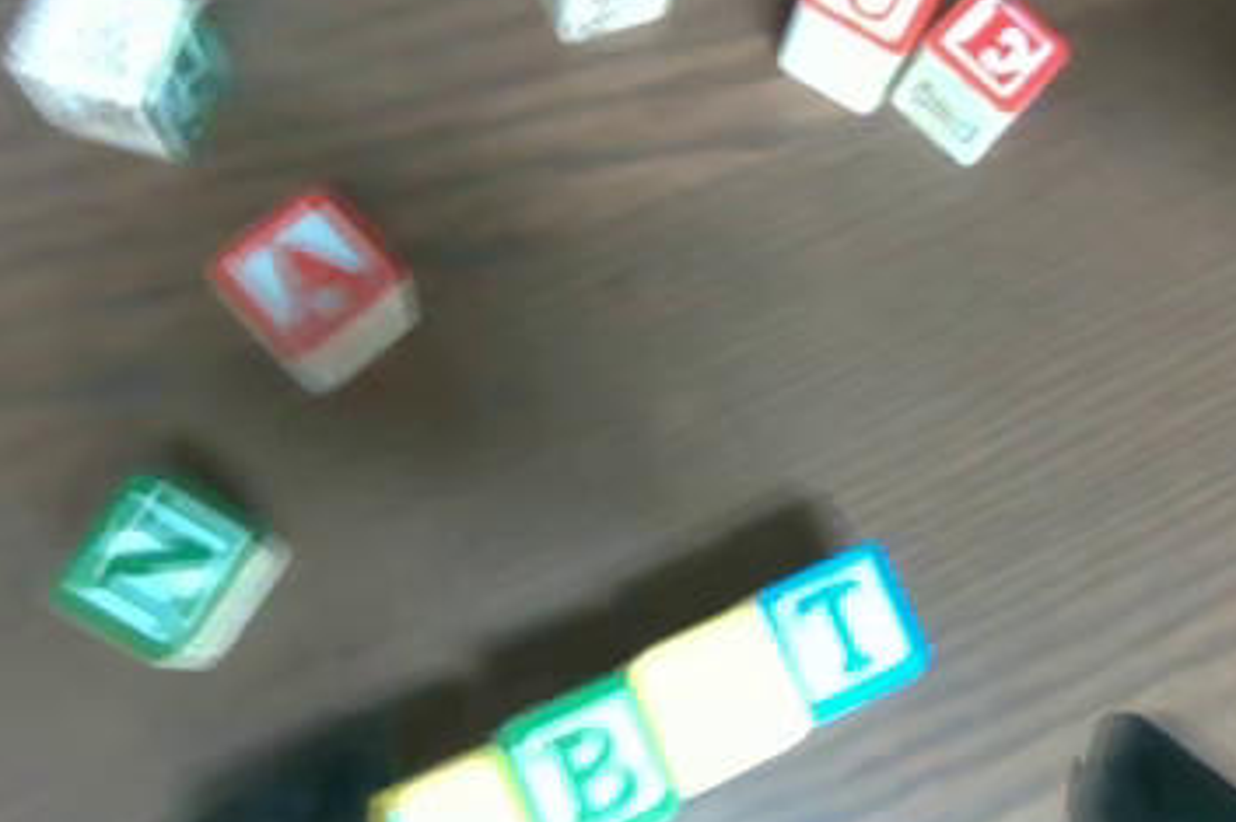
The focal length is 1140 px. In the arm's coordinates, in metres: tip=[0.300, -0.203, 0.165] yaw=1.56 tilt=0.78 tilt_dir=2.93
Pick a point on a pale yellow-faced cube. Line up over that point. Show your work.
Pale yellow-faced cube: at (709, 676)
Spot straight below the gripper: (582, 755)
Error right in the image ≈ 0.026 m
Error up in the image ≈ 0.015 m
Image right, in the arm's axes = (cos(yaw), sin(yaw)) = (cos(1.56), sin(1.56)) = (0.011, 1.000)
Image up, in the arm's axes = (-sin(yaw), cos(yaw)) = (-1.000, 0.011)
Move = error right · image right + error up · image up = 0.026 · (0.011, 1.000) + 0.015 · (-1.000, 0.011) = (-0.015, 0.026) m
Goal = tip + move = (0.300, -0.203) + (-0.015, 0.026) = (0.285, -0.177) m
Length of the move = √((-0.015)² + 0.026²) = 0.030 m
Lined up to begin with (within 0.02 m)? 0.030 ≥ 0.02, so no
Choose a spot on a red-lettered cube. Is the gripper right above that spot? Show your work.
Red-lettered cube: at (313, 285)
Spot straight below the gripper: (582, 755)
Error right in the image ≈ -0.063 m
Error up in the image ≈ 0.095 m
Image right, in the arm's axes = (cos(yaw), sin(yaw)) = (cos(1.56), sin(1.56)) = (0.011, 1.000)
Image up, in the arm's axes = (-sin(yaw), cos(yaw)) = (-1.000, 0.011)
Move = error right · image right + error up · image up = -0.063 · (0.011, 1.000) + 0.095 · (-1.000, 0.011) = (-0.096, -0.062) m
Goal = tip + move = (0.300, -0.203) + (-0.096, -0.062) = (0.204, -0.265) m
Length of the move = √((-0.096)² + (-0.062)²) = 0.114 m
Lined up (within 0.02 m)? 0.114 ≥ 0.02, so no
